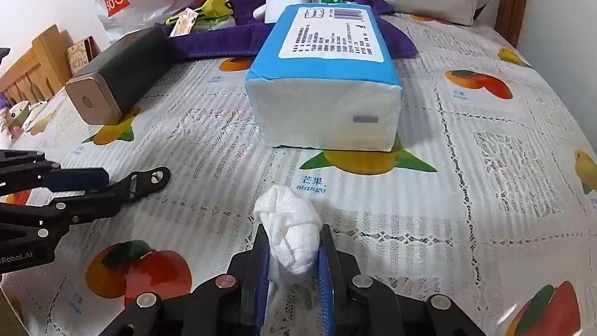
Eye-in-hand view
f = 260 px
If I tell you to grab whichever is farther left in the image, which do you take, the crumpled white tissue wad at [291, 233] or the strap at [144, 181]? the strap
To reach the strap at [144, 181] from the image centre, should the gripper move towards or away from the image's left edge? towards
Using top-left origin pixel coordinates, which of the strap at [144, 181] or the blue tissue pack at [326, 82] has the maximum vertical coordinate? the strap
Sweeping upward from the bottom border of the picture, would the crumpled white tissue wad at [291, 233] be reached after the blue tissue pack at [326, 82]? no
